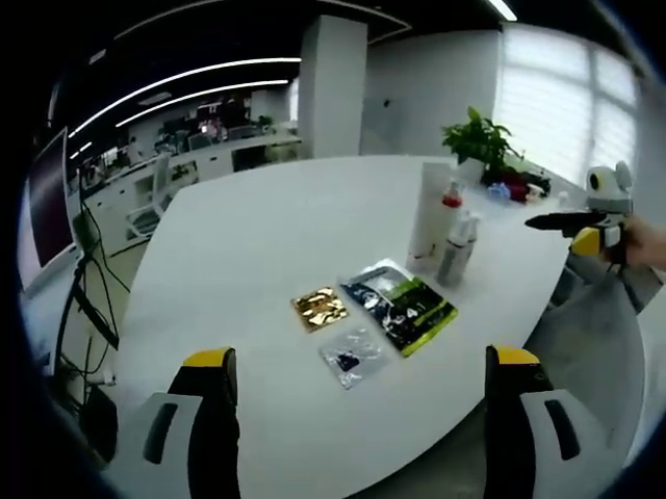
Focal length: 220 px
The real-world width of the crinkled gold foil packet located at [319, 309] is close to 6.2 centimeters.
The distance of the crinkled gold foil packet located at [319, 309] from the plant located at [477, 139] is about 105.7 centimeters.
